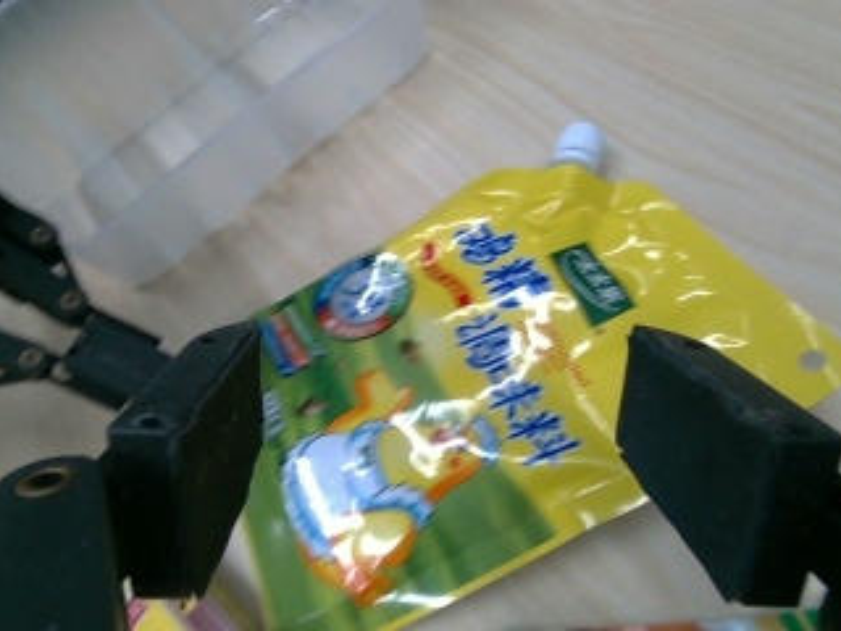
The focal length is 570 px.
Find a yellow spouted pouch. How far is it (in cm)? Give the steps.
Pixel: (442, 466)
Edges: (247, 523), (722, 247)
Span in pixels = √((722 - 247)² + (523 - 247)²) = 549 px
Real span ≈ 19.9 cm
Distance = focal length · real span / span in pixels = 570 · 19.9 / 549 = 20.7 cm
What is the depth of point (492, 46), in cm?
30.5
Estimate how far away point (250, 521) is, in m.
0.209
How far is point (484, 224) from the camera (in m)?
0.235
